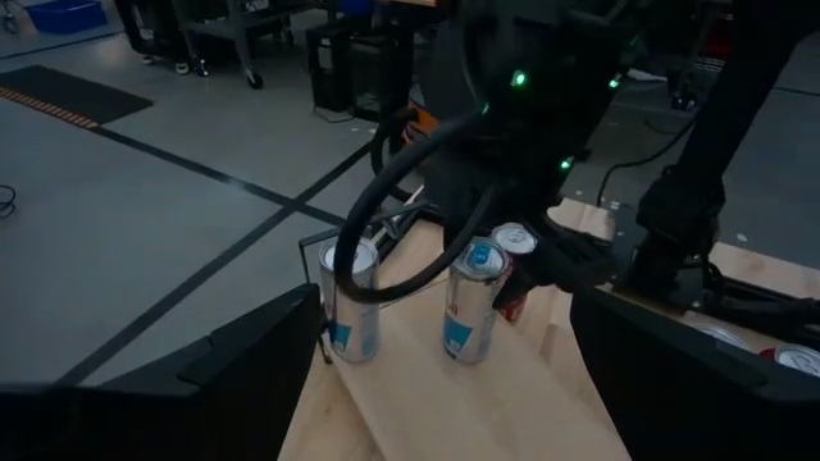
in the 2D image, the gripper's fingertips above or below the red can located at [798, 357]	Above.
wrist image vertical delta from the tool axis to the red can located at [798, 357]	6.8 inches down.
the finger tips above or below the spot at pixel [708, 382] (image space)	Above.
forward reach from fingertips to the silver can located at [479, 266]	9.3 inches.
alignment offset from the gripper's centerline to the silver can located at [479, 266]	1.9 inches right; 3.8 inches down.
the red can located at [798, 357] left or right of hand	Right.
